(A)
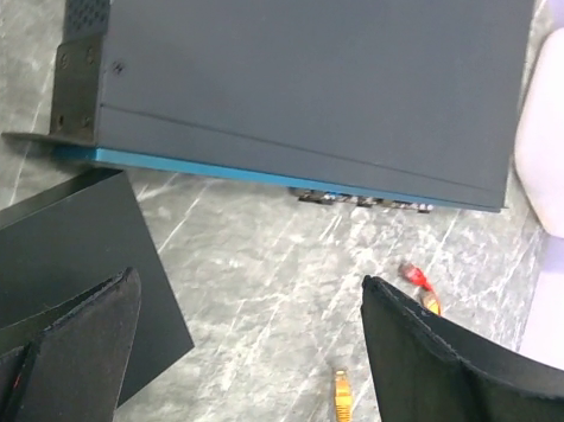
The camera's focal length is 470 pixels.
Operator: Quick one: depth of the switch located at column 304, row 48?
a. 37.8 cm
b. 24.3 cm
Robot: b
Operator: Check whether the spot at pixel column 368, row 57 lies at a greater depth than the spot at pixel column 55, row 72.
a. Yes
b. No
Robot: a
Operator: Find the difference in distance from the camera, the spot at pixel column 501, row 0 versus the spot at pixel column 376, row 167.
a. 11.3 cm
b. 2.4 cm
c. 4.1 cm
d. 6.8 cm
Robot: a
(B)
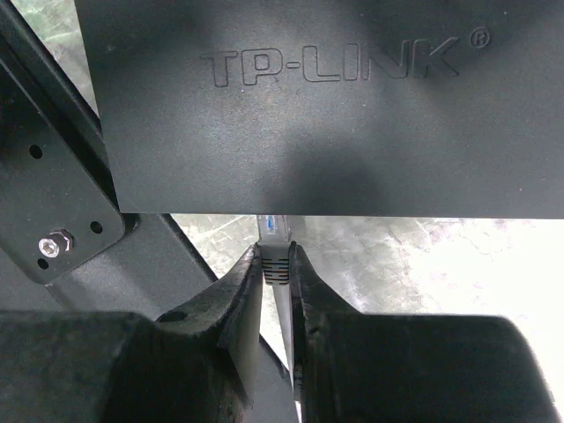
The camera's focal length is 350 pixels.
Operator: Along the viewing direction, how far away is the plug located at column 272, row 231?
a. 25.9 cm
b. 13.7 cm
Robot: b
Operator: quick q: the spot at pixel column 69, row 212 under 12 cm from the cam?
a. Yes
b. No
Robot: b
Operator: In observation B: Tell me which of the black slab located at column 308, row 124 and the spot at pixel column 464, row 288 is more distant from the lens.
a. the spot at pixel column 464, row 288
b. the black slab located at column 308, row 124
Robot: a
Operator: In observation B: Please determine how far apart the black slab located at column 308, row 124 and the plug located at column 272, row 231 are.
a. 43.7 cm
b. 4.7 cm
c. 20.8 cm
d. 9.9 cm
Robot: b
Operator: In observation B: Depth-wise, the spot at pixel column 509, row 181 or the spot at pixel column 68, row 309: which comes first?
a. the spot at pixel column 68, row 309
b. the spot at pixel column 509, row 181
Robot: b
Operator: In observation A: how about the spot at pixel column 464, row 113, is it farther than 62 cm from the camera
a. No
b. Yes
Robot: a
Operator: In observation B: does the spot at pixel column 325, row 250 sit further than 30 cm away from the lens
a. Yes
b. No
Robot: b
